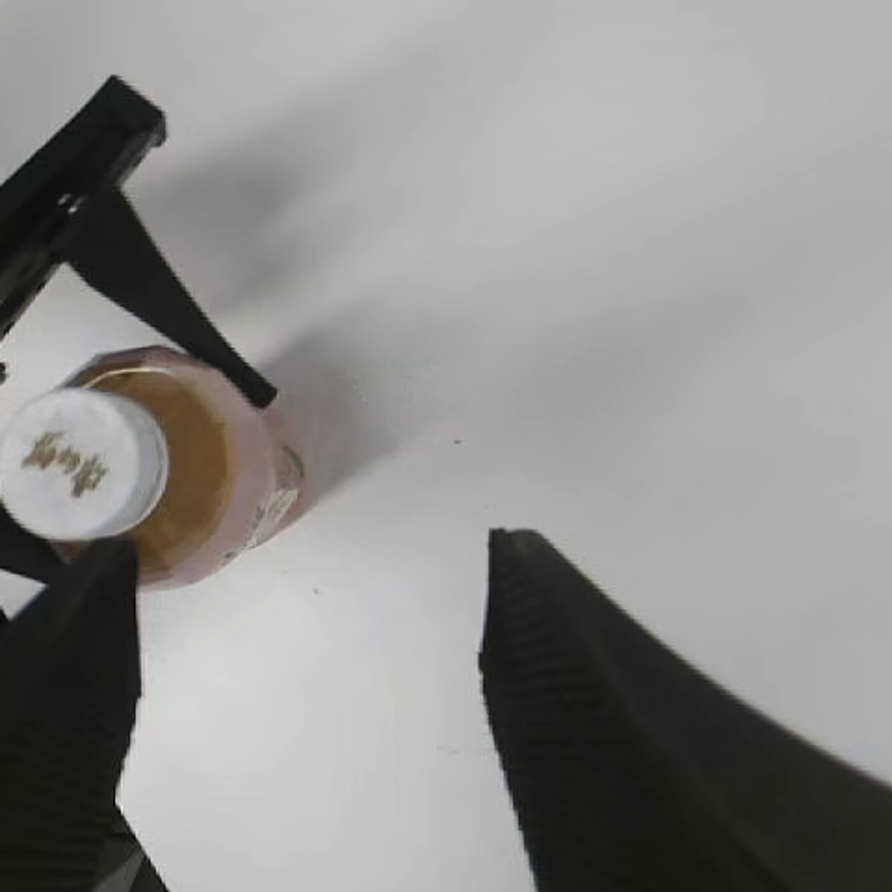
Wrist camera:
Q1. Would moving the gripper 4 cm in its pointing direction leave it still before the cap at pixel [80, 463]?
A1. yes

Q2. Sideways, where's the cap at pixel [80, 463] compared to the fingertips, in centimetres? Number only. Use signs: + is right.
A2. -4

